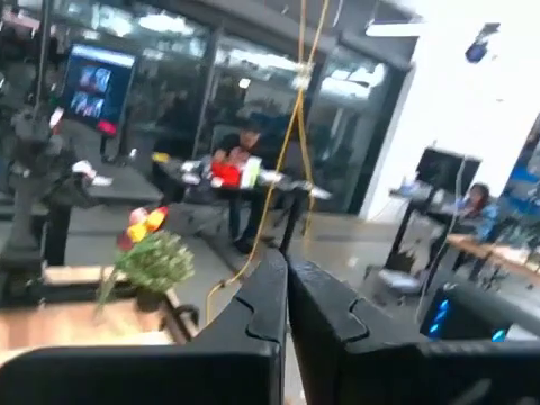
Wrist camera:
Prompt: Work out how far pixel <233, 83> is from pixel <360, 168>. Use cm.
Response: 241 centimeters.

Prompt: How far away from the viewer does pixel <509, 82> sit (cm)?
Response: 472 centimeters.

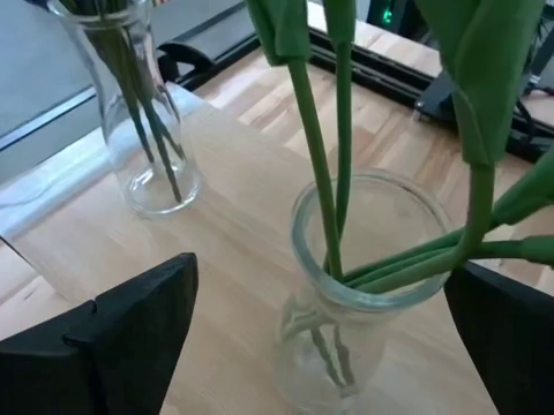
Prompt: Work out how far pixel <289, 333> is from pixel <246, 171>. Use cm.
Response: 14 centimeters.

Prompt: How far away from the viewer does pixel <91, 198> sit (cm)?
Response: 29 centimeters.

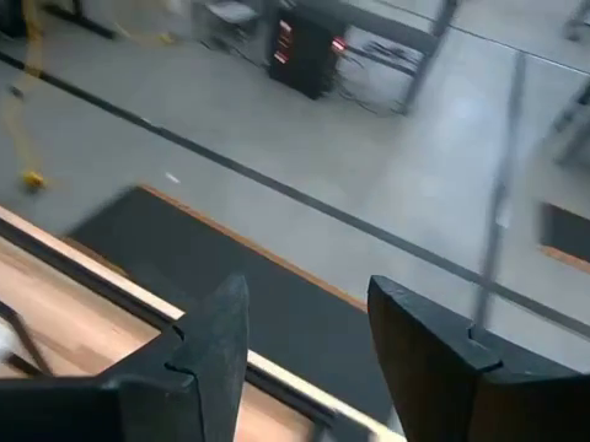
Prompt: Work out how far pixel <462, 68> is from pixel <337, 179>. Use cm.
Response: 224 centimeters.

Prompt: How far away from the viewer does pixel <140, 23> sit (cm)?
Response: 316 centimeters.

